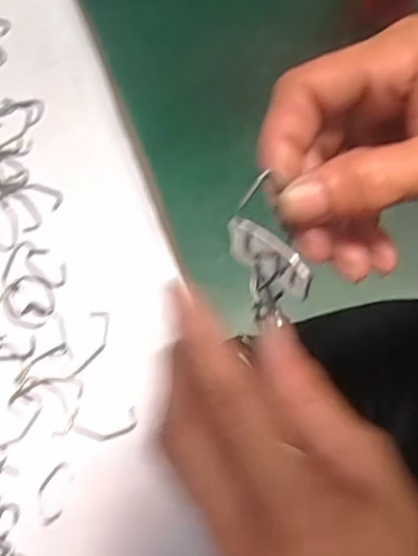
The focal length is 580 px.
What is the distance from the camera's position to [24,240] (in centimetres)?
36.2

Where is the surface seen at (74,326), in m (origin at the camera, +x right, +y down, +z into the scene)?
(-0.080, 0.029, 0.340)

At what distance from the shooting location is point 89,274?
352 millimetres

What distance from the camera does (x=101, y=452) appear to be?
1.032 ft

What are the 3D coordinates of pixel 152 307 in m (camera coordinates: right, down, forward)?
(-0.034, 0.017, 0.345)

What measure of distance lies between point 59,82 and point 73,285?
0.516 ft

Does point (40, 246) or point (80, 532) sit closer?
point (80, 532)

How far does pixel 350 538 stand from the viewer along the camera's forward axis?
16.6 centimetres

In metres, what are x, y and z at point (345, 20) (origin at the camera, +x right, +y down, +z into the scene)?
(0.326, -0.625, 1.436)

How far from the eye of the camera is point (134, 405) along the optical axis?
0.326 metres

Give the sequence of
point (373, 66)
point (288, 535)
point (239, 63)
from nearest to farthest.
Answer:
1. point (288, 535)
2. point (373, 66)
3. point (239, 63)

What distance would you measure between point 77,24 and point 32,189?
0.140m

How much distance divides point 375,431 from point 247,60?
1.300 metres

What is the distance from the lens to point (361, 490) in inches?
7.22

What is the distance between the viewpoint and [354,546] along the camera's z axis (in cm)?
16.6

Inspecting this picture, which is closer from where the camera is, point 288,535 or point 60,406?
point 288,535

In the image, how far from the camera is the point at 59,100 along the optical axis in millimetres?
403

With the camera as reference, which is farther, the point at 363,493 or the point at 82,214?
the point at 82,214

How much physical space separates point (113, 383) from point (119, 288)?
0.057m

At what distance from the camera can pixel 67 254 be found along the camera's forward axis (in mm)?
357

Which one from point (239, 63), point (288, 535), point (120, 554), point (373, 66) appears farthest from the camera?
point (239, 63)

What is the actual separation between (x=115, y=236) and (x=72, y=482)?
0.147m
